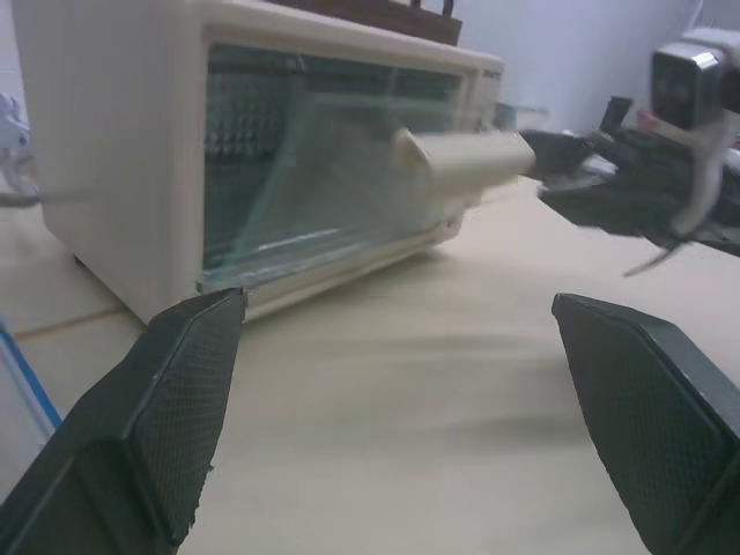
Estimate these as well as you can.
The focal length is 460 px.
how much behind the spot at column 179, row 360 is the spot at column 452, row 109 30.3 centimetres
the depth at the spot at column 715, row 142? 26.2 centimetres
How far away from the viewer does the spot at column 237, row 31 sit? 19.5 centimetres
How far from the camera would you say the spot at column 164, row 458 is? 6.3 centimetres
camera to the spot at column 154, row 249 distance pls 24.1 centimetres
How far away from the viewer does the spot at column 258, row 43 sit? 20.4 centimetres
